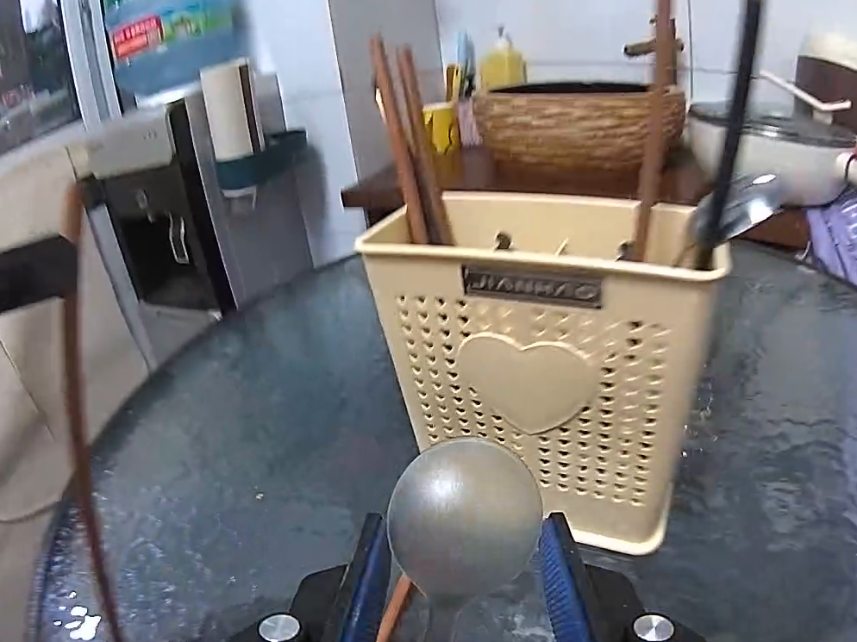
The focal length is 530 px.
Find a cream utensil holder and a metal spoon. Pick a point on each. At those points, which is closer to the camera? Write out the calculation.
Cream utensil holder: at (540, 360), depth ≈ 20.2 cm
Metal spoon: at (464, 514), depth ≈ 11.8 cm
Comparison: 11.8 < 20.2
Answer: metal spoon
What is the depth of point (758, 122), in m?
0.604
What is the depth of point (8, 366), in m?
0.771
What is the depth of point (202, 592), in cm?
25.6
